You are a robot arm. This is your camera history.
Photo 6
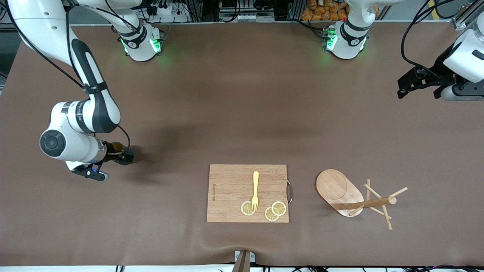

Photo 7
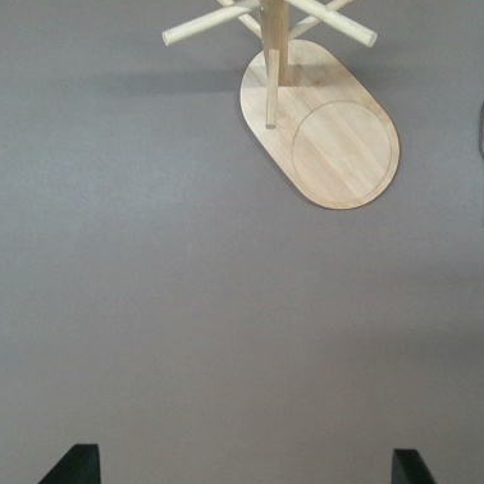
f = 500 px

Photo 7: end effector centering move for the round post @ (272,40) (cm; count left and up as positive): (0, 26)
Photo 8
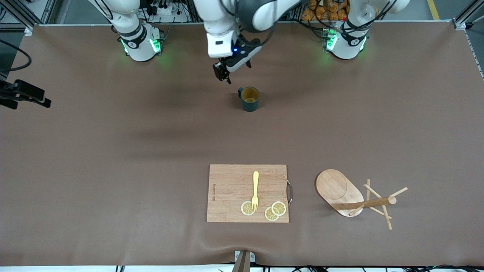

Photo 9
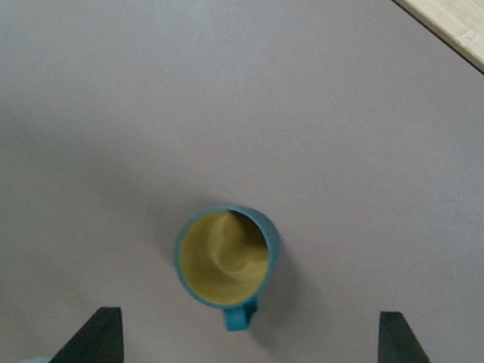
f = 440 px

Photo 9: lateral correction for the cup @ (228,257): left
